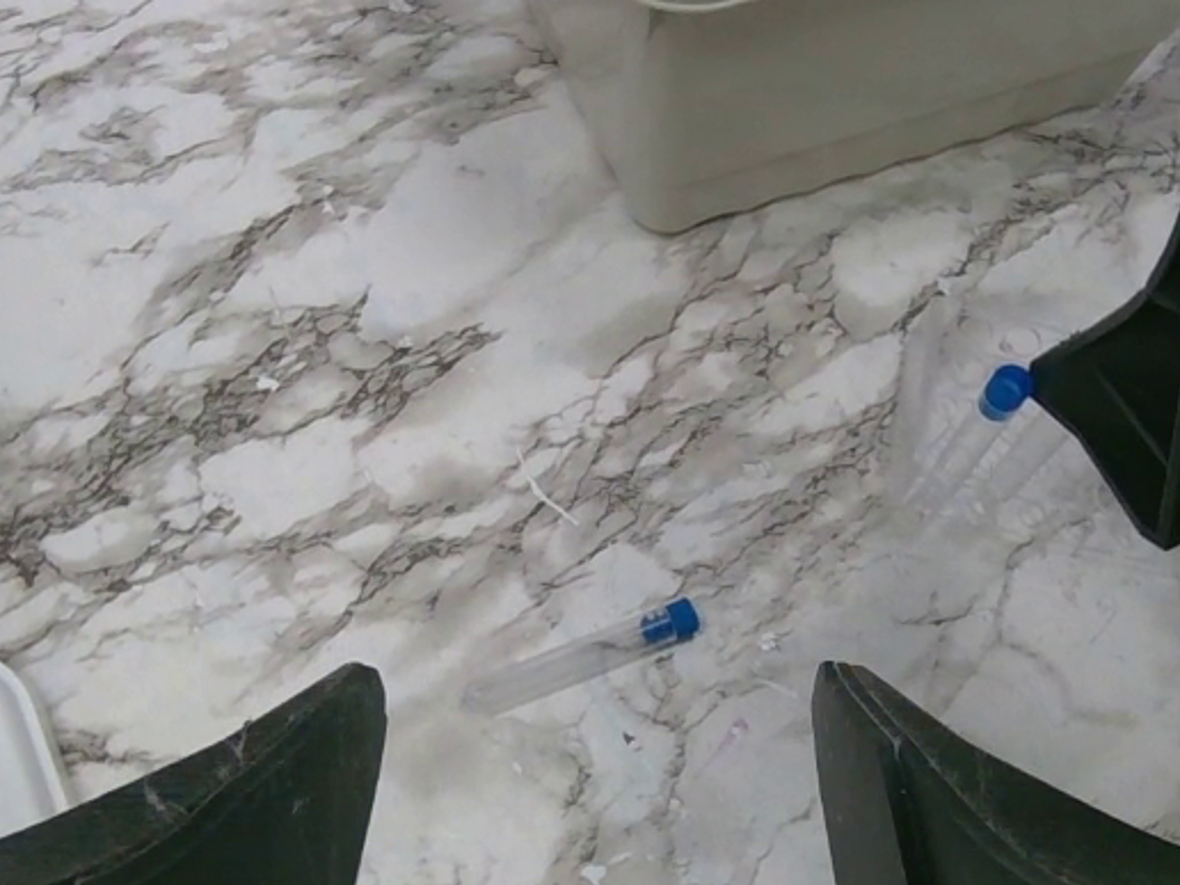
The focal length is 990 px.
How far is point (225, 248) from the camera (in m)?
0.404
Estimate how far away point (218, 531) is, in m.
0.362
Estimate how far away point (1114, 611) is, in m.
0.371
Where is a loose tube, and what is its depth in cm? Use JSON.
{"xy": [577, 659], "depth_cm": 34.8}
